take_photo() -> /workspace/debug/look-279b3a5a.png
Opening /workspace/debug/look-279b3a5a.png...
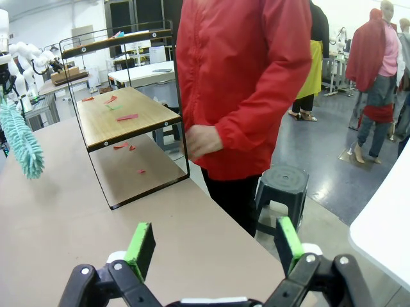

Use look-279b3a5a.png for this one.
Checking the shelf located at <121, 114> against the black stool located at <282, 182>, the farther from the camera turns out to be the black stool.
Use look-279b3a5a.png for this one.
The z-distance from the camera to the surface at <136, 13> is 546.1 cm.
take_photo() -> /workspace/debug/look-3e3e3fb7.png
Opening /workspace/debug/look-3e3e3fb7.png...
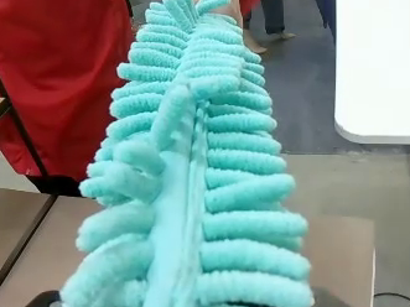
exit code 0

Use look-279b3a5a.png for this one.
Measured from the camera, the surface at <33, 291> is 28.9 cm away.
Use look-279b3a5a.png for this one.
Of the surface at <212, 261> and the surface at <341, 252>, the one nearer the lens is the surface at <212, 261>.
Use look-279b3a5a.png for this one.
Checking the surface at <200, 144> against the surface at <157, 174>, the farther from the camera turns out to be the surface at <157, 174>.
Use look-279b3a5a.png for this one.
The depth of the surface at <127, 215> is 46.8 cm.
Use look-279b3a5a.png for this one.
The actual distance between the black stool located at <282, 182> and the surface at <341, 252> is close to 65.5 cm.
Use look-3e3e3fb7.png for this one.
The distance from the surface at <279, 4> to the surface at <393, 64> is 197.4 cm.
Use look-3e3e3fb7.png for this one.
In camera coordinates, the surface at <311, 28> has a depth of 272.0 cm.
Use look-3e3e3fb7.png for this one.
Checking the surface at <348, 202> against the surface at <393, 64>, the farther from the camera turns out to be the surface at <348, 202>.
